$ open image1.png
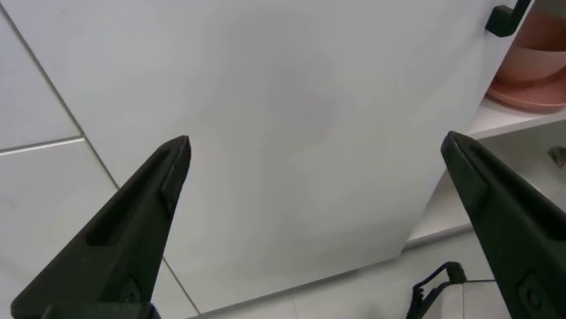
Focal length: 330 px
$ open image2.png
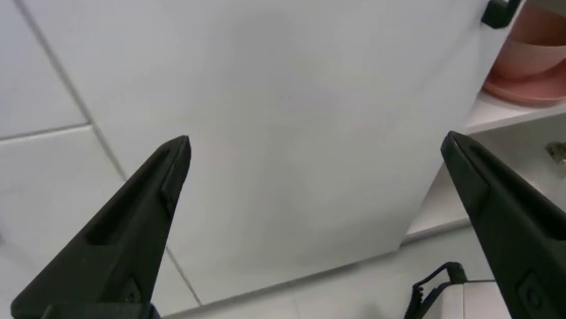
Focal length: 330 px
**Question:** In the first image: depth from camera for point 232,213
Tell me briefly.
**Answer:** Looks like 35.7 cm.

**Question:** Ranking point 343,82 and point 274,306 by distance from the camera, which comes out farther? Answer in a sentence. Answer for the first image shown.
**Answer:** Point 274,306 lies farther out.

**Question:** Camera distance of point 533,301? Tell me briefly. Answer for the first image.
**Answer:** 7.8 cm or so.

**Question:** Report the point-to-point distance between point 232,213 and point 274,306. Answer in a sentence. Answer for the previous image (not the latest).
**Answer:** It's about 39.0 cm.

